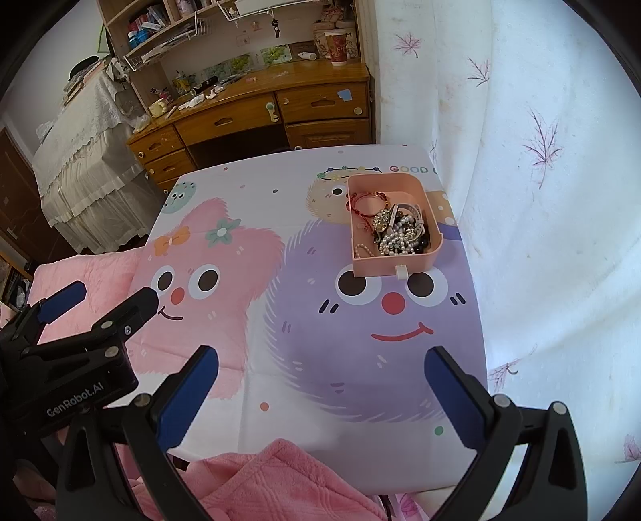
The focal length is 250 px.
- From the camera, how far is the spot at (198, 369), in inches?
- 3.4 inches.
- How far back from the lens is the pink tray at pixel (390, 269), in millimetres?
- 336 millimetres.
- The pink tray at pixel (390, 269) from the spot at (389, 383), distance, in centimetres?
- 15.6 centimetres.
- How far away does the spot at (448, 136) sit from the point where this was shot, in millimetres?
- 325 millimetres.
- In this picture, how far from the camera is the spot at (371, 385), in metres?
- 0.285 metres.
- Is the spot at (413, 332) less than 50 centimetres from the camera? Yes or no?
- Yes.
